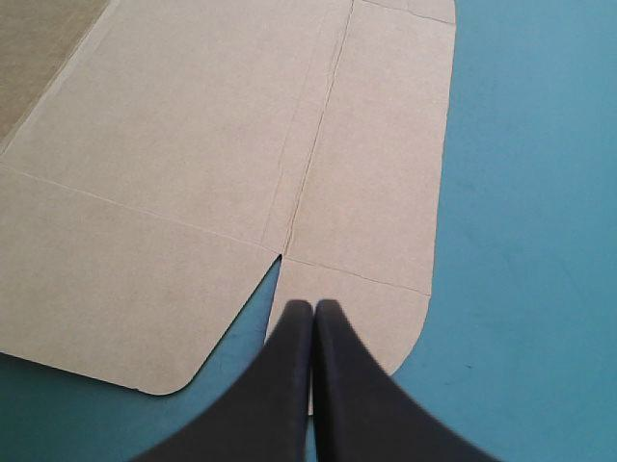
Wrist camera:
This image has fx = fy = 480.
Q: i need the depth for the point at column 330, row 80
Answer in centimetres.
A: It's roughly 39.1cm from the lens.
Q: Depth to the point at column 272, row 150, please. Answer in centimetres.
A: Somewhere near 34.6cm.
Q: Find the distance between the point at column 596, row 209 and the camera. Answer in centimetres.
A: The depth is 36.5cm.
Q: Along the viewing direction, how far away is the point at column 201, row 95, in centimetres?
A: That's 36.1cm.
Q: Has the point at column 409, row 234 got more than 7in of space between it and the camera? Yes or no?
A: Yes
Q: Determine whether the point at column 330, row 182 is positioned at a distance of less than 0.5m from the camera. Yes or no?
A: Yes
